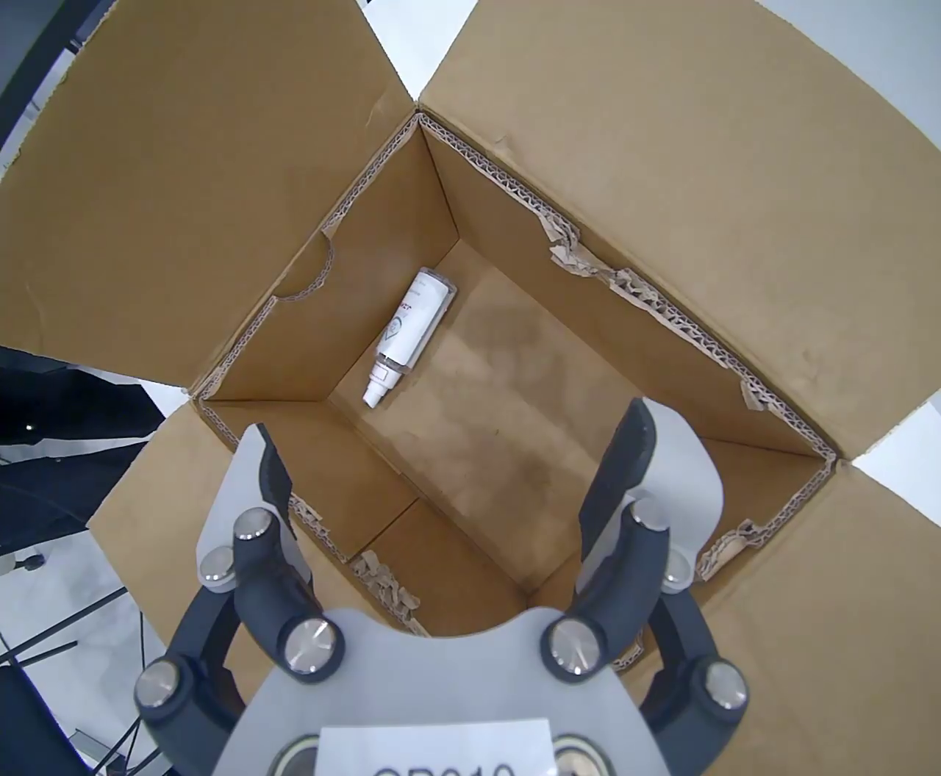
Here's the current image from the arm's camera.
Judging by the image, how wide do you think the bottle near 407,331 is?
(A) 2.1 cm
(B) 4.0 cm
(B) 4.0 cm
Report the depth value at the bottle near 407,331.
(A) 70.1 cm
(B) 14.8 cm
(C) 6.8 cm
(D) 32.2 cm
(D) 32.2 cm
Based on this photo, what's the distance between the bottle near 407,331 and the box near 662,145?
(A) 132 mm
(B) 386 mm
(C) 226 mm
(C) 226 mm
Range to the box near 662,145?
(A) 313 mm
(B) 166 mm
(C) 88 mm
(B) 166 mm
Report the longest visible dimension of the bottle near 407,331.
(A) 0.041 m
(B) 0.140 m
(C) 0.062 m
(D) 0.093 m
(B) 0.140 m
